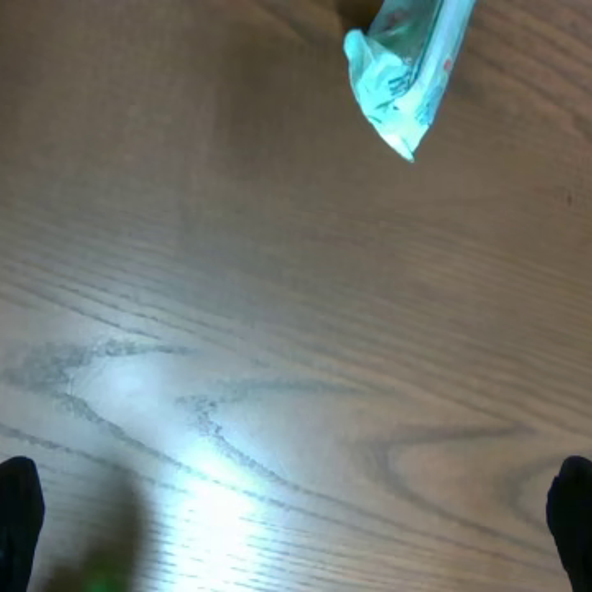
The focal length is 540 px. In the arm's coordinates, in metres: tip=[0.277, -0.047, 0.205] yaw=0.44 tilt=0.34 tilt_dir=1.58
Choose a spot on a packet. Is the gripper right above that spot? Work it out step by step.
Packet: pixel (405, 55)
Spot straight below the gripper: (238, 301)
Gap right in the image ≈ 0.083 m
Gap up in the image ≈ 0.129 m
Image right, in the arm's axes = (cos(yaw), sin(yaw)) = (cos(0.44), sin(0.44)) = (0.905, 0.426)
Image up, in the arm's axes = (-sin(yaw), cos(yaw)) = (-0.426, 0.905)
Move = gap right × image right + gap up × image up = 0.083 × (0.905, 0.426) + 0.129 × (-0.426, 0.905) = (0.020, 0.152) m
Target = tip + move = (0.277, -0.047) + (0.020, 0.152) = (0.297, 0.105) m
Distance to move = √(0.020² + 0.152²) = 0.153 m
Lined up (within 0.02 m)? 0.153 ≥ 0.02, so no
